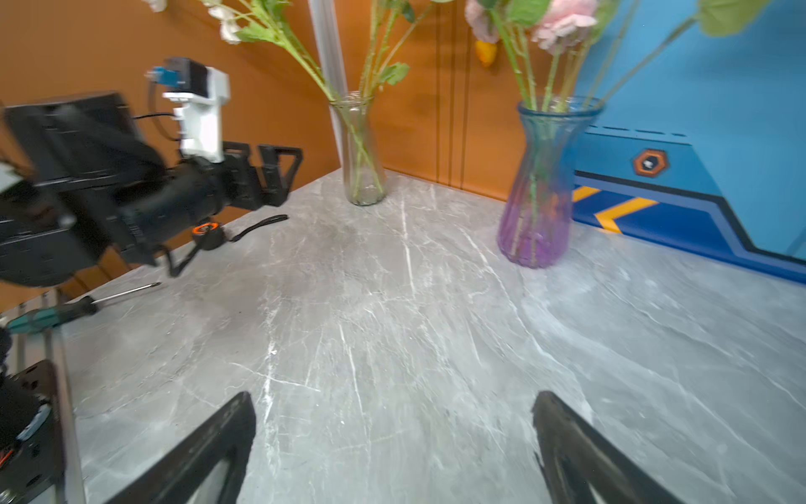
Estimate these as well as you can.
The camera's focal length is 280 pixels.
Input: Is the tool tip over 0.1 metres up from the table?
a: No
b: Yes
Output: b
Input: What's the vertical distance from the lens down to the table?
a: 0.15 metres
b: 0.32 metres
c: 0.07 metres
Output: b
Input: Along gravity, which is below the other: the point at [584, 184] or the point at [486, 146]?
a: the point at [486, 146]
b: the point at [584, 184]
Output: b
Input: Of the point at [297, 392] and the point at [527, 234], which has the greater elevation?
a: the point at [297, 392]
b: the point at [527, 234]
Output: b
